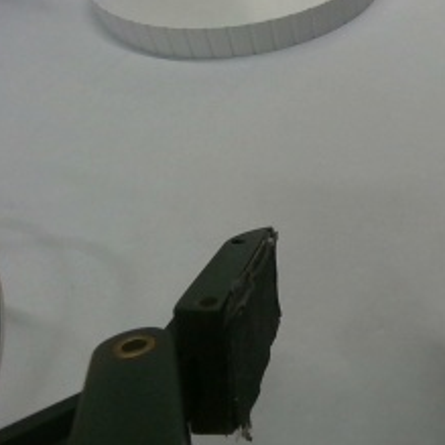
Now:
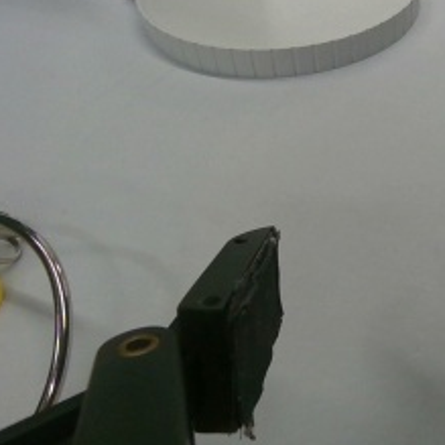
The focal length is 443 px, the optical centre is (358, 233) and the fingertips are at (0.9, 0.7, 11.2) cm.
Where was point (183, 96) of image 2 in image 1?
[138, 81]
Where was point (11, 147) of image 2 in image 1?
out of view
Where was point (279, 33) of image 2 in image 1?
[235, 9]
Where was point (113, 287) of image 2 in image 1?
[62, 281]
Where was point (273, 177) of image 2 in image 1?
[236, 162]
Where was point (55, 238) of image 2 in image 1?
[1, 234]
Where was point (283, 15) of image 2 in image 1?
out of view
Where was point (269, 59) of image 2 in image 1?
[225, 38]
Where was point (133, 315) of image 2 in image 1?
[83, 309]
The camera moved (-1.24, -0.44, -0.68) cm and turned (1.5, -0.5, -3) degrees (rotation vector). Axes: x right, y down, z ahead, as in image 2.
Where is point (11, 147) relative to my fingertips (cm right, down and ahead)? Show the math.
In image 1: out of view, so can't triangulate
Depth ≈ 19.6 cm
Right of the camera ≈ -15.6 cm
Down from the camera ≈ -3.8 cm
Offset = (right, down, depth) - fingertips = (-15.6, -3.8, 19.6) - (0.9, 0.7, 11.2) = (-16.5, -4.5, 8.4) cm
Would closing now pinch that exact spot? no
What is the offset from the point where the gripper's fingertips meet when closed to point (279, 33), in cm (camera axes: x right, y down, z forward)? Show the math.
In image 1: (235, 9)
Lens distortion: small
Corrected for the turn = (235, 9) rotated by (-1.5, 0.5, 3) degrees = (252, 18)
Parallax in x = 252 - 279 = -27 px
Pixels from centre = 252 - 358 = -106 px
Depth = (focal length · move right - pixels from centre · move ahead) / parallax = (443 · (-1.24) - (-106) · (-0.68)) / (-27) = (-549.32 - 72.08) / (-27) = -621.4 / (-27) = 23.0 cm
Right of the camera = (x - centre x) · depth / focal length = (279 - 358) · 23.0 / 443 = -4.1 cm
Down from the camera = (y - centre y) · depth / focal length = (33 - 233) · 23.0 / 443 = -10.4 cm
Offset = (right, down, depth) - fingertips = (-4.1, -10.4, 23.0) - (0.9, 0.7, 11.2) = (-5.0, -11.1, 11.8) cm
Would closing now pinch that exact spot? no
